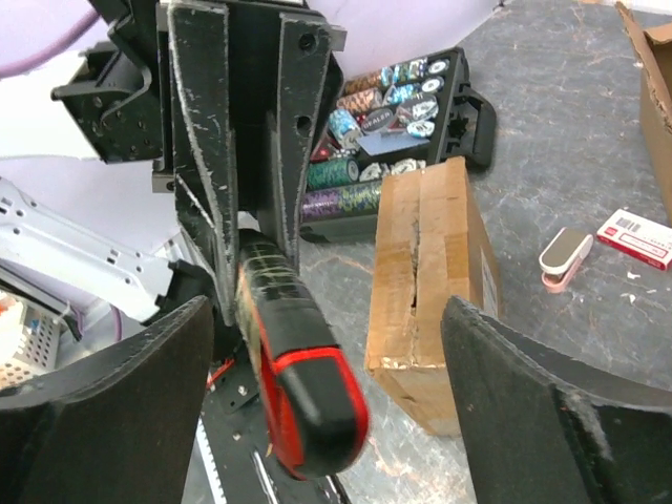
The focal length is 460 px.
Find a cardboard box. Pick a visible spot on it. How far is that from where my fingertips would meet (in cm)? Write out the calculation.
Where the fingertips would meet: at (327, 304), depth: about 15.0 cm
Cardboard box: at (435, 259), depth: about 34.6 cm
Forward = object depth - fingertip depth = 34.6 - 15.0 = 19.6 cm
Right of the fingertips: about 8.0 cm
Down from the fingertips: about -1.2 cm
Straight-line distance = sqrt(forward^2 + right^2 + down^2) = sqrt(19.6^2 + 8.0^2 + (-1.2)^2) = 21.2 cm
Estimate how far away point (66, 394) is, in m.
0.071
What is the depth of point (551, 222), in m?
0.511
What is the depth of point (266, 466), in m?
0.492
